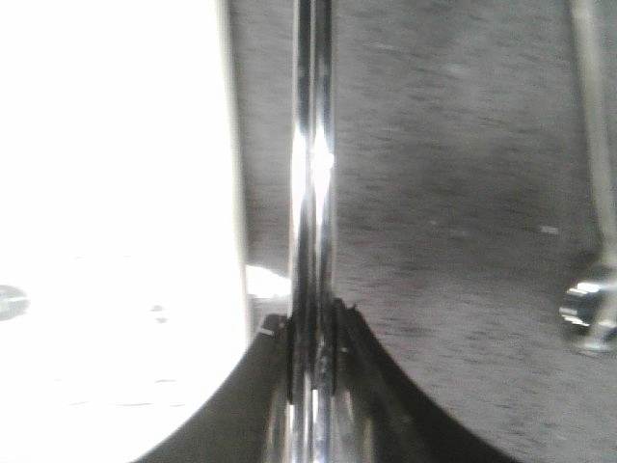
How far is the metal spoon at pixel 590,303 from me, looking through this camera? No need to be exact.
roughly 21 cm
